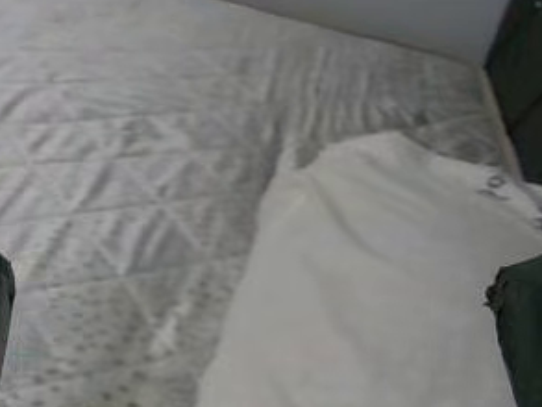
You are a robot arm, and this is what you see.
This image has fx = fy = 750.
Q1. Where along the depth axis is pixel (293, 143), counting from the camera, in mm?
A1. 957 millimetres.

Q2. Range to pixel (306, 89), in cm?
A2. 111.1 centimetres.

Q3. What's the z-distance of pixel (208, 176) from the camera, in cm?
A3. 83.4 centimetres.

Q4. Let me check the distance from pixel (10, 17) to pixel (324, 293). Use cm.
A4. 79.3 centimetres.

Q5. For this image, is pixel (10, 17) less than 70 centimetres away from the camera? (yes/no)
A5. No.

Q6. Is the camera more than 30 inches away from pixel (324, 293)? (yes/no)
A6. No.

